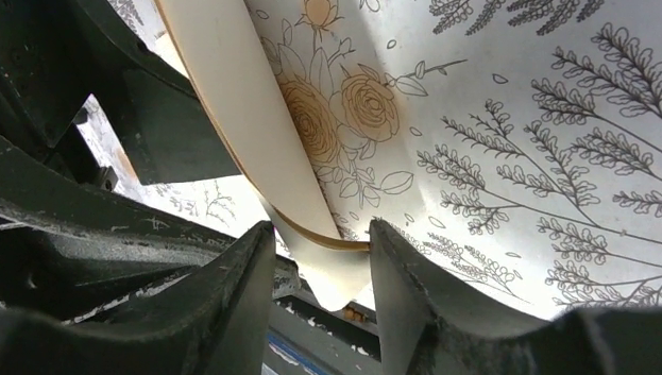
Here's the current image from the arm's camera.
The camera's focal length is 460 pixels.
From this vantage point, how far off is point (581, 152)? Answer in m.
About 0.114 m.

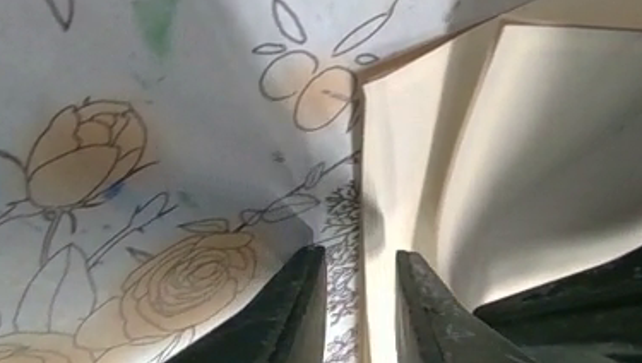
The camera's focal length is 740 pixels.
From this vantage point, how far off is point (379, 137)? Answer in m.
About 0.135 m.

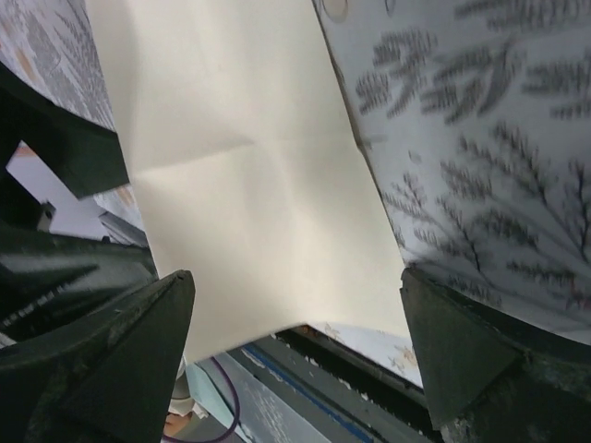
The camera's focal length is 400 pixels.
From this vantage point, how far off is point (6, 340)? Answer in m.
About 0.184 m.

